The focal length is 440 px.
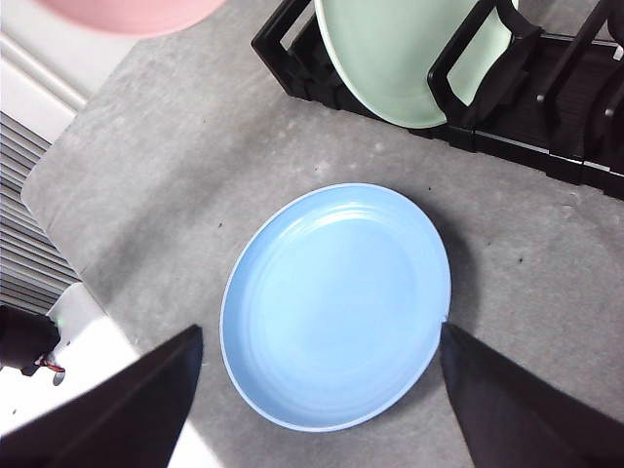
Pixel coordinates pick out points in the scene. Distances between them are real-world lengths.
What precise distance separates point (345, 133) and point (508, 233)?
0.20 meters

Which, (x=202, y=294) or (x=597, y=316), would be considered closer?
(x=597, y=316)

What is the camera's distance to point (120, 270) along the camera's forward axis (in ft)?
1.71

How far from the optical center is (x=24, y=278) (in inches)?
58.47

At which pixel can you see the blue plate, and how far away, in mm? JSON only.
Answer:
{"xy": [336, 302], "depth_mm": 357}

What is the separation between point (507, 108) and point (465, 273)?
142 mm

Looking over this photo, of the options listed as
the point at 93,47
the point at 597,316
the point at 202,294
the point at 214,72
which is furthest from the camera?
the point at 93,47

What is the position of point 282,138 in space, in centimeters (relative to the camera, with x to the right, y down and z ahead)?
(-4.2, -10.5, 49.1)

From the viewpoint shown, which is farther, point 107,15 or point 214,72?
point 214,72

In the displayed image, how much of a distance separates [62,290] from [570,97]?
1.70 meters

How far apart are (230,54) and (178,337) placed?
23.49 inches

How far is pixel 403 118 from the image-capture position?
0.34 m

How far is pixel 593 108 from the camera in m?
0.32

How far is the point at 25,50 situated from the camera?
126.3 cm

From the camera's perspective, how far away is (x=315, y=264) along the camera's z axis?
38.4 cm

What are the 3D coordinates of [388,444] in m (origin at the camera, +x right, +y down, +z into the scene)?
(0.046, 0.142, 0.296)

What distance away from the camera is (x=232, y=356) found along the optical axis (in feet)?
1.18

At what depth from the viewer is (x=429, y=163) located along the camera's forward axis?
1.257ft
